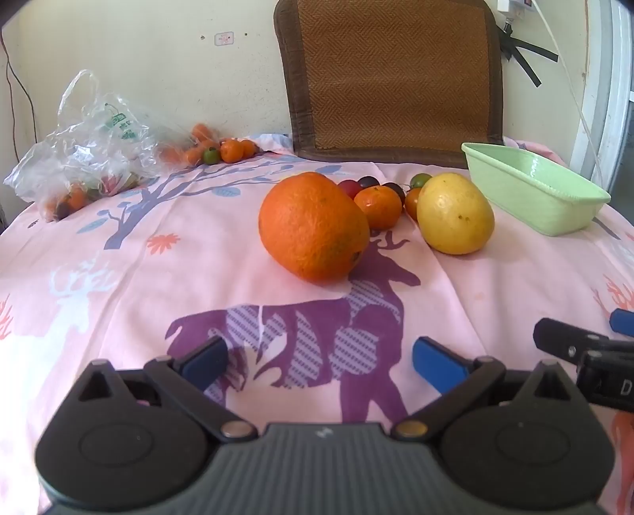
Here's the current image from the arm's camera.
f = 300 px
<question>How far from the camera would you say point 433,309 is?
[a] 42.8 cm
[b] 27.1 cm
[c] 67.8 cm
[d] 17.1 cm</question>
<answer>d</answer>
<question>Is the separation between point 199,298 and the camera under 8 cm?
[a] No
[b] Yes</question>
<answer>a</answer>
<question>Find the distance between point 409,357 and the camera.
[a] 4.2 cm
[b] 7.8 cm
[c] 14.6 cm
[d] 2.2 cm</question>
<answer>c</answer>
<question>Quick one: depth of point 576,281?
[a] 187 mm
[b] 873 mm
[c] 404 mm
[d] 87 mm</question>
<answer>a</answer>
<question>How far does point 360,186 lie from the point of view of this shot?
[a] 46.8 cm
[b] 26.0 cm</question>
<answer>b</answer>
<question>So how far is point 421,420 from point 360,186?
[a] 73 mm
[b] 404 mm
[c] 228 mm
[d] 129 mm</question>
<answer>c</answer>
